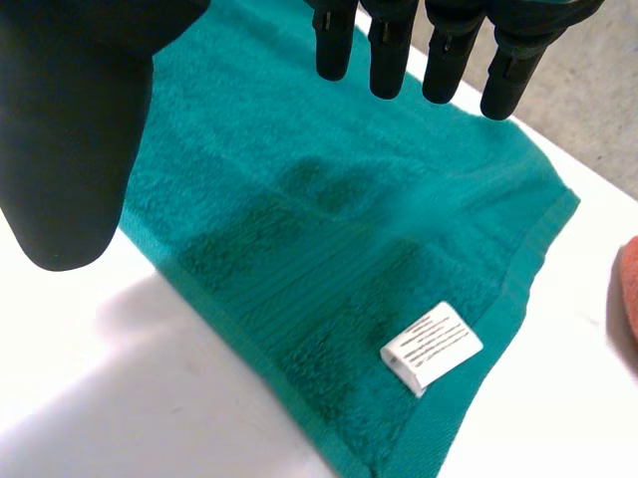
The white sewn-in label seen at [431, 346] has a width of 0.9 in.
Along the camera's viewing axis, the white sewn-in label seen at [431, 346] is 6.4 in out.
